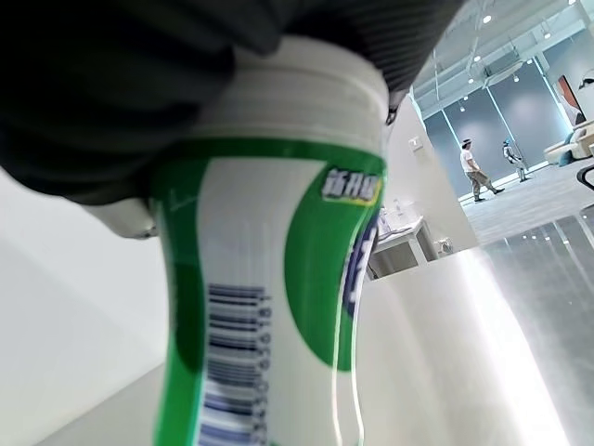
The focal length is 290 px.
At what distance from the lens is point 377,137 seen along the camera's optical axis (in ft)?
0.206

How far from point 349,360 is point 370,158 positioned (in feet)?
0.147

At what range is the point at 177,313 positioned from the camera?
62 millimetres

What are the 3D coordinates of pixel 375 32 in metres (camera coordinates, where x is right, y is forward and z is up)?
(0.018, 0.057, 0.040)

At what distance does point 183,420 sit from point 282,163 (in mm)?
57

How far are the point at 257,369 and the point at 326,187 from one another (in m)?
0.039

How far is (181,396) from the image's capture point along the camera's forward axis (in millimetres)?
62

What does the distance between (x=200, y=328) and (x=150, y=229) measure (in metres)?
0.034

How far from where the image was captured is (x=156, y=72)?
0.047 metres

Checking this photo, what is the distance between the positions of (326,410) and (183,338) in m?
0.033

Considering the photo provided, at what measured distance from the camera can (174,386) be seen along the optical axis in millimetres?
63

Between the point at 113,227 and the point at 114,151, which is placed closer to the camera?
the point at 114,151

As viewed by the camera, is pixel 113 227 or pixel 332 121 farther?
pixel 113 227

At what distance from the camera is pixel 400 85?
72 mm

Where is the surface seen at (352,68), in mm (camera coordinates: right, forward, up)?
(14, 58, 33)

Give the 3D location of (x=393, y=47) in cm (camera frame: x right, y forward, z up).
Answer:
(2.3, 6.1, 3.9)

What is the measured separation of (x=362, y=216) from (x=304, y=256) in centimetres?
1.6

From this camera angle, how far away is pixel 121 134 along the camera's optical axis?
5.2 cm

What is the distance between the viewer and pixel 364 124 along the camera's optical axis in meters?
0.061

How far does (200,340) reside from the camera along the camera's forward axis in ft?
0.197

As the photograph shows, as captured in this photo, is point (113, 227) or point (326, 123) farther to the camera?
point (113, 227)
